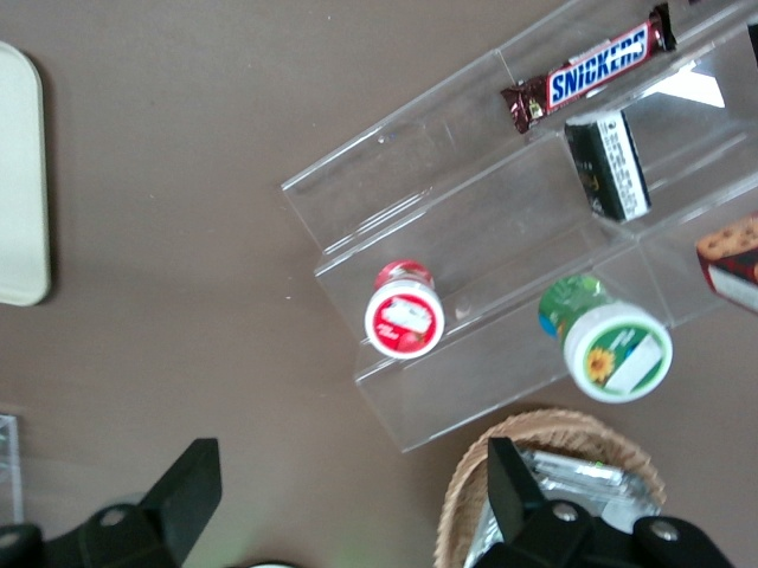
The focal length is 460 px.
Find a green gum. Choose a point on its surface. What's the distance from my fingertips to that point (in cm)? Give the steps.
Where the fingertips would meet: pixel (355, 441), depth ≈ 15.5 cm
Green gum: pixel (616, 352), depth ≈ 25.3 cm
Ahead = object depth − fingertip depth = 25.3 − 15.5 = 9.8 cm
Right of the fingertips ≈ 13.9 cm
Down from the fingertips ≈ -1.6 cm
Straight-line distance = √(ahead² + right² + down²) = √(9.8² + 13.9² + (-1.6)²) = 17.1 cm
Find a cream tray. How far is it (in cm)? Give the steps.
Pixel: (19, 179)
Opposite edges: (26, 56), (26, 305)
Apparent size = 305 − 56 = 249 px
True size ≈ 25.9 cm
Distance from the camera = focal length × true size / apparent size = 460 × 25.9 / 249 = 47.8 cm
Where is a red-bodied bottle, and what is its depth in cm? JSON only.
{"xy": [404, 323], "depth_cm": 31.9}
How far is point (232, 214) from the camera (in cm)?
47.5
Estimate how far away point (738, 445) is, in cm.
52.8
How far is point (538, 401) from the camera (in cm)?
52.2
